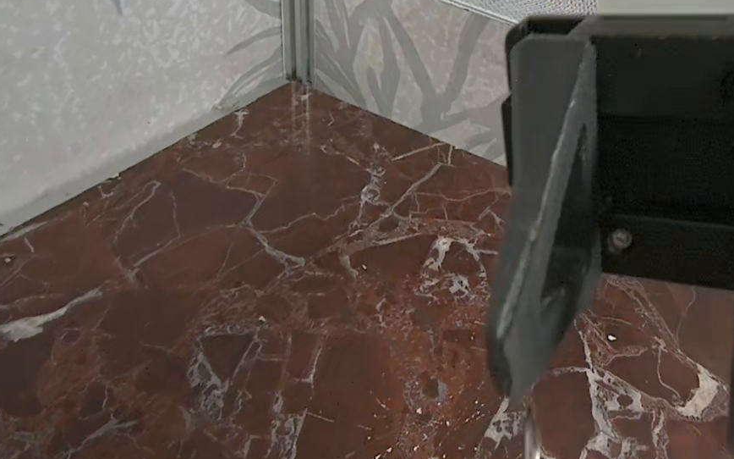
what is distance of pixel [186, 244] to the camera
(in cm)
Roughly 61.0 cm.

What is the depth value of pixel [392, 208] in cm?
Roughly 65.9 cm.

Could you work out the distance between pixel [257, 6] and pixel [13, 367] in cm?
Roughly 49.5 cm.

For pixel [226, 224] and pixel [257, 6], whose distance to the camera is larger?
Pixel [257, 6].

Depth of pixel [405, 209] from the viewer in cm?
Roughly 65.6 cm.

